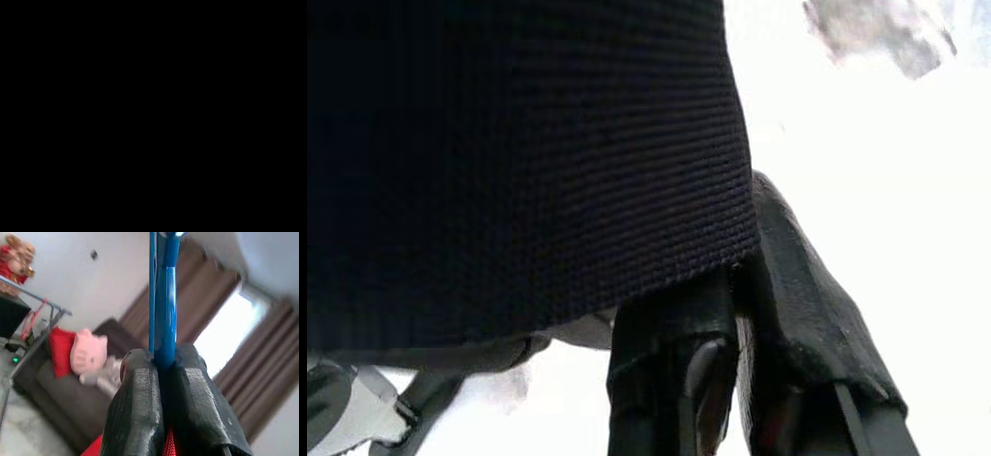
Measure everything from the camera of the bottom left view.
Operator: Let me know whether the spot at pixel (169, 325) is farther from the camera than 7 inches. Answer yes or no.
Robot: No
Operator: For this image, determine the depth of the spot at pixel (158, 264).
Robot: Approximately 2.9 inches.
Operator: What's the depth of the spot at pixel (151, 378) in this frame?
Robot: Depth: 2.7 inches.
